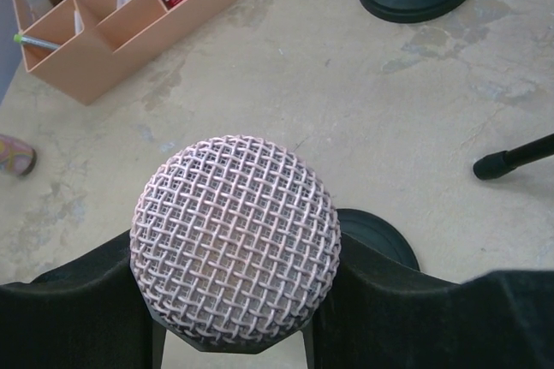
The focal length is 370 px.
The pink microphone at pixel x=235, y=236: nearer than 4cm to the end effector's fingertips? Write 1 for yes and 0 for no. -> 0
